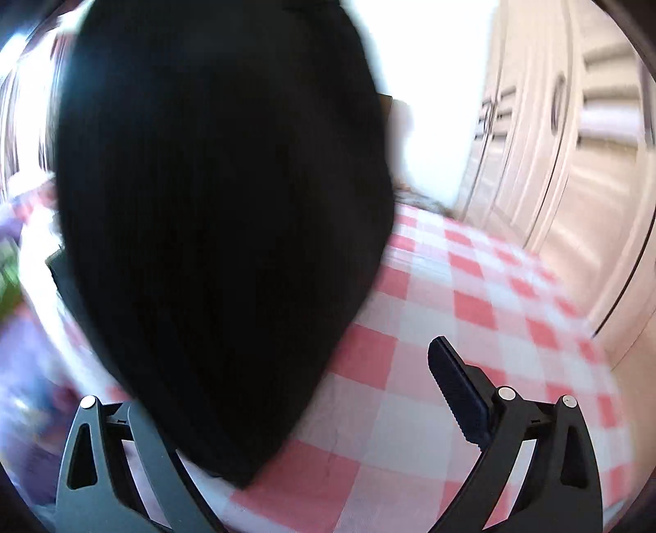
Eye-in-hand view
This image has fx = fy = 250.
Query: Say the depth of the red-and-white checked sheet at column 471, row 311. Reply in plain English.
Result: It's 25.7 cm away.
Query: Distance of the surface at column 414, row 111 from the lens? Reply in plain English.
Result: Estimated at 143.6 cm.
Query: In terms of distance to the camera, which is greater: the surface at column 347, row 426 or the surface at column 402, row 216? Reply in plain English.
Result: It would be the surface at column 402, row 216.
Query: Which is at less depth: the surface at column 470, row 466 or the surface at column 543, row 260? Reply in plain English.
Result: That's the surface at column 470, row 466.
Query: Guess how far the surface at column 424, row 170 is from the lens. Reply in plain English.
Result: Estimated at 162.4 cm.
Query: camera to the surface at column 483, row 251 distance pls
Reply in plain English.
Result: The surface at column 483, row 251 sits about 41.1 cm away.
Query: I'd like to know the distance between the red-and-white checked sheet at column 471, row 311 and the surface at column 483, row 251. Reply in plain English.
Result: Approximately 21.6 cm.
